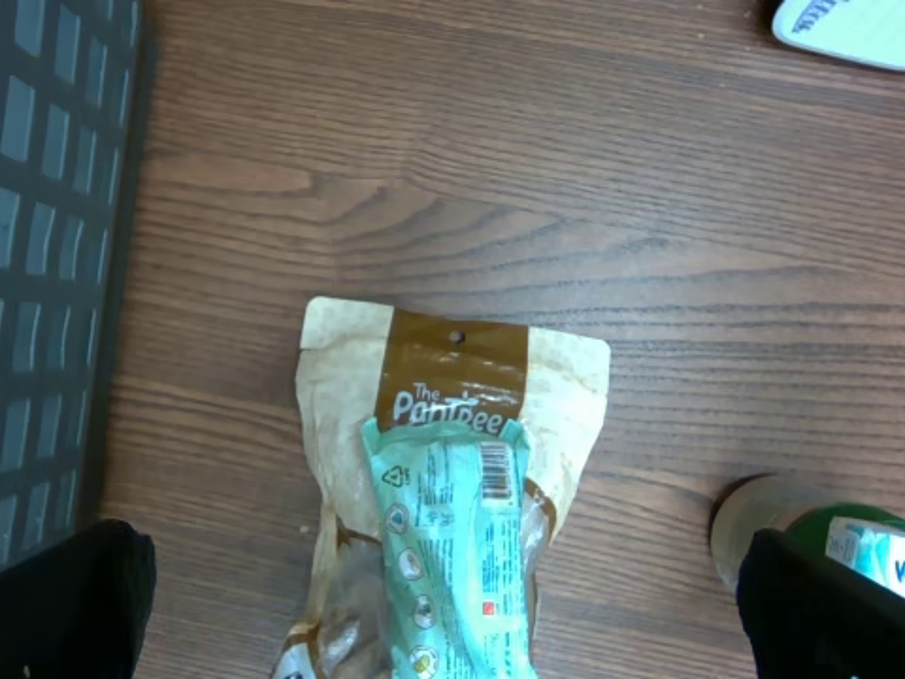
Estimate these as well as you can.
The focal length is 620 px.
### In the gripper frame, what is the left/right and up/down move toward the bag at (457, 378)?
right by 9 mm / down by 72 mm

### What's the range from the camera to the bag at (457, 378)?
292 mm

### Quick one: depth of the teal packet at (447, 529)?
263 mm

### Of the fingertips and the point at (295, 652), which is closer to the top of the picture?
the fingertips

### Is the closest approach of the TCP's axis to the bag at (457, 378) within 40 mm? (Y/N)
N

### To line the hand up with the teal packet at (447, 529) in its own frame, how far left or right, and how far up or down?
right by 4 mm / down by 116 mm

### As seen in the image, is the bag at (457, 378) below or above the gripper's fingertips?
above

